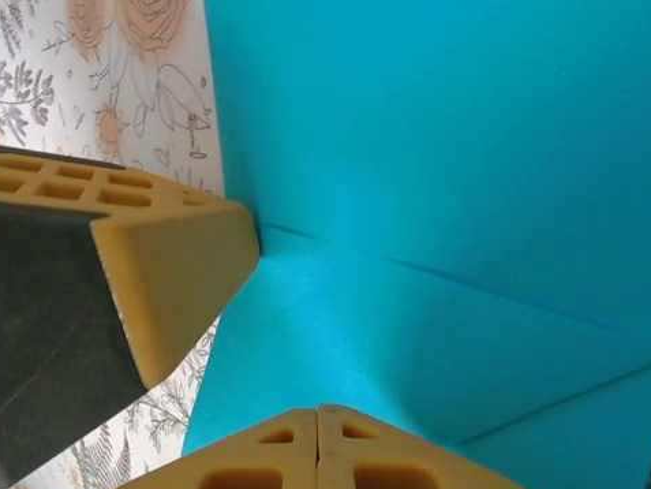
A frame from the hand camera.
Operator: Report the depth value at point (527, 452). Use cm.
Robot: Roughly 9 centimeters.
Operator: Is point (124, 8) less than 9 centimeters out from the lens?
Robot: nope
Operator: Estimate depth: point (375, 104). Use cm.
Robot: About 9 centimeters.
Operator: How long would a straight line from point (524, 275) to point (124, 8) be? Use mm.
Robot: Looks like 130 millimeters.
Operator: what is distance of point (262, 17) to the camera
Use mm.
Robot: The camera is 109 millimeters from point (262, 17).
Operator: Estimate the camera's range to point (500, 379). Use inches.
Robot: It's 3 inches away.
